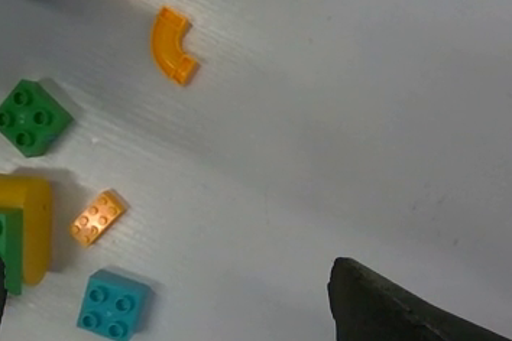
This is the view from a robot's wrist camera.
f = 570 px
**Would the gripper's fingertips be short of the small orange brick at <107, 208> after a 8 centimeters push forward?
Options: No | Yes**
Yes

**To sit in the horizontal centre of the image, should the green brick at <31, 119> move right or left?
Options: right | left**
right

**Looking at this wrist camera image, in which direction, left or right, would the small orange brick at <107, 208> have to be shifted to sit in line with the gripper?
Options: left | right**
right

